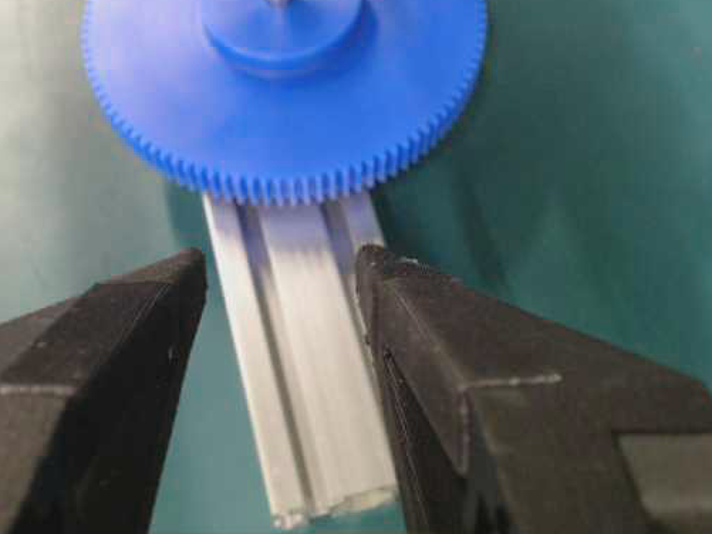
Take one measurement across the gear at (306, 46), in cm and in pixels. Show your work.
Physical span ≈ 14.5 cm
Edges: (83, 46), (483, 46)
Apparent span = 483 − 83 = 400 px
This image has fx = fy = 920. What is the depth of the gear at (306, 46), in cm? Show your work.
Distance = focal length × physical span / apparent span = 920 × 14.5 / 400 = 33.4 cm
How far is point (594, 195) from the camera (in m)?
0.352
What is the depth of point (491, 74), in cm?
38.3
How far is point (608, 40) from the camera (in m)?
0.387
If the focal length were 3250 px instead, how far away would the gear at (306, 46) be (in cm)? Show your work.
Distance = focal length × physical span / apparent span = 3250 × 14.5 / 400 = 117.8 cm
